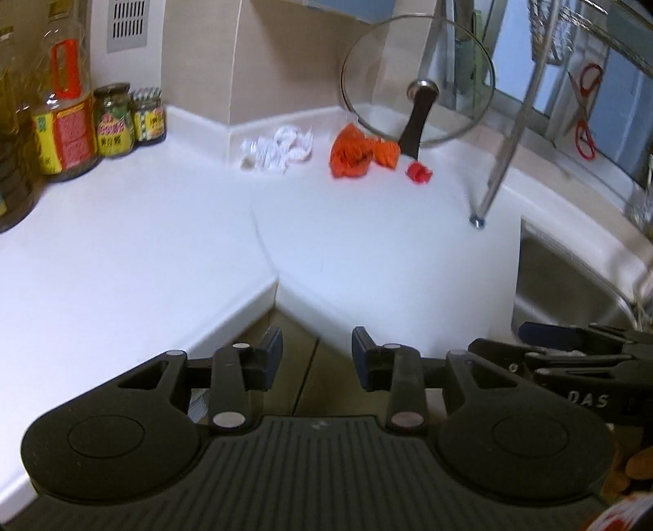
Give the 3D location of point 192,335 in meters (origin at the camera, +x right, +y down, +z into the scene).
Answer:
(-0.102, 0.062, 0.227)

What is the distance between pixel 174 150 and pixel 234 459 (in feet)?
1.73

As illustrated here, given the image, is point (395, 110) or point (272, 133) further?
point (395, 110)

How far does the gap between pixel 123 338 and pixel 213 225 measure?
16.6 centimetres

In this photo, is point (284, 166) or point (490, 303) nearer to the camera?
point (490, 303)

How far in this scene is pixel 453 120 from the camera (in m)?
0.63

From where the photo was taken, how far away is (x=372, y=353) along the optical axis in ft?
0.35

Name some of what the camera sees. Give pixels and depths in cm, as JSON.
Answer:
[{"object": "counter", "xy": [163, 229], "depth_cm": 31.4}]

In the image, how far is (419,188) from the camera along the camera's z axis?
19.80 inches

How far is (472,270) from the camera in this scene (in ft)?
1.17

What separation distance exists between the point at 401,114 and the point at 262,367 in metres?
0.76

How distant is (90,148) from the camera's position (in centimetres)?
36.4

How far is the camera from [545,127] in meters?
0.59

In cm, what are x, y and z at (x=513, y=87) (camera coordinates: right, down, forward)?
(54.1, -47.6, 61.9)

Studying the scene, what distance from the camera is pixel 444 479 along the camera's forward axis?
41 mm

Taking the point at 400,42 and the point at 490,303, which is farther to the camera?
the point at 400,42

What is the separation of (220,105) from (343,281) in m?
0.32

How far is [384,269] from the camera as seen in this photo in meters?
0.33
